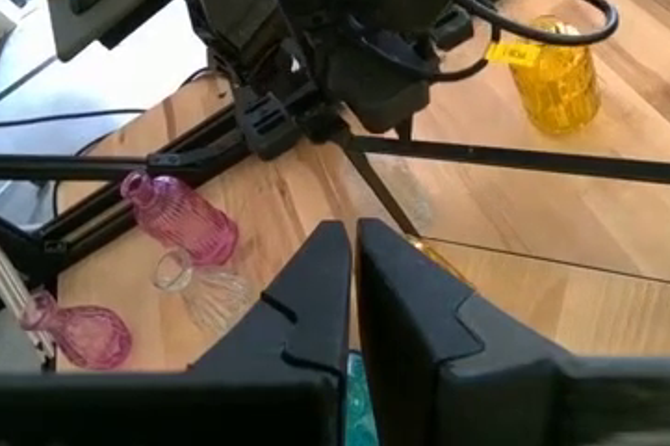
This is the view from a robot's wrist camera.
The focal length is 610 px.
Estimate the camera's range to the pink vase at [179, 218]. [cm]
56.9 centimeters

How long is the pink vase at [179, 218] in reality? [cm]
13.0 centimeters

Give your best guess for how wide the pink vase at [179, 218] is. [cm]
5.8 centimeters

